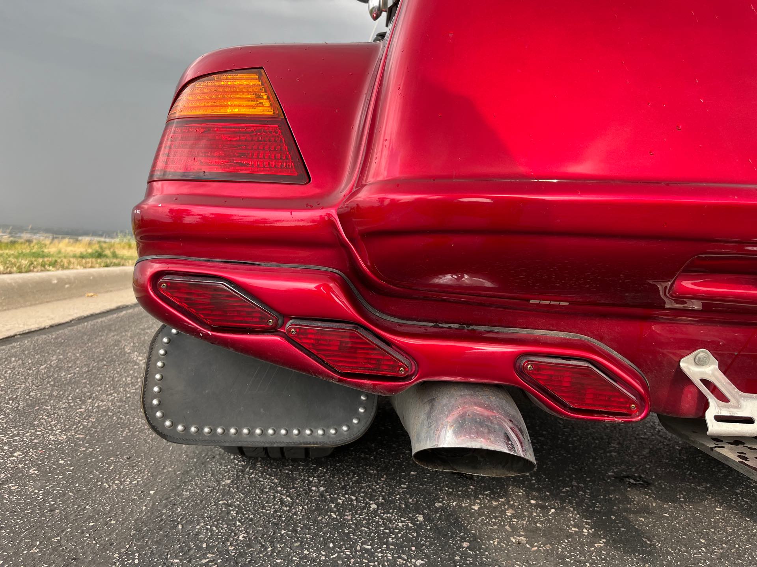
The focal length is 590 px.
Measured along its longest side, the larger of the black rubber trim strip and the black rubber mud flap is the black rubber trim strip.
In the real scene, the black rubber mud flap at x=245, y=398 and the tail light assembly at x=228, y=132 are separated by 333 millimetres, point to point.
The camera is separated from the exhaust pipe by 609 millimetres.
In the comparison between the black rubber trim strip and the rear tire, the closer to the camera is the black rubber trim strip.
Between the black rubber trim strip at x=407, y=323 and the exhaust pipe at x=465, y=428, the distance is 136 millimetres.
